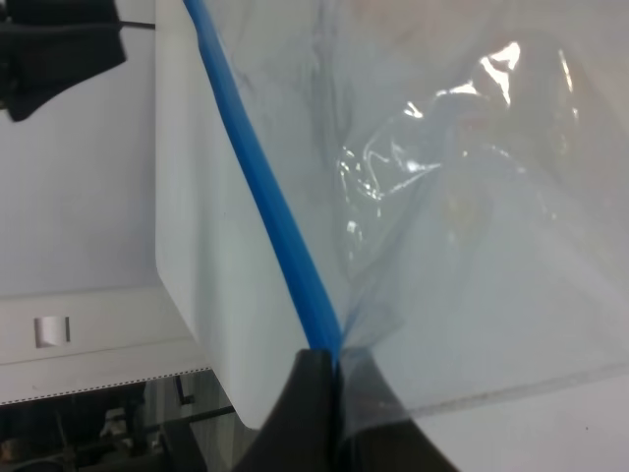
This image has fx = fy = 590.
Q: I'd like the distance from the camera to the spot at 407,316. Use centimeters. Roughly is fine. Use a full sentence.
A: The distance between the lens and the spot at 407,316 is 32 cm.
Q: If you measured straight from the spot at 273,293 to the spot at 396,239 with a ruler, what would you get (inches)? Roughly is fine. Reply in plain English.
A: Straight-line distance, the spot at 273,293 to the spot at 396,239: 7 in.
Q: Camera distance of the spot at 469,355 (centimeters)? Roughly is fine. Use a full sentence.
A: In camera coordinates, the spot at 469,355 has a depth of 29 cm.
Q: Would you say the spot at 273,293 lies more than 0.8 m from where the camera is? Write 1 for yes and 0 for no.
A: 0
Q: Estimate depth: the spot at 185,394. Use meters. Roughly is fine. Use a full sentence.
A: The spot at 185,394 has a depth from the camera of 2.74 m.
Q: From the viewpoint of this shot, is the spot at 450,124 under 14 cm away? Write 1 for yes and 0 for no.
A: 0
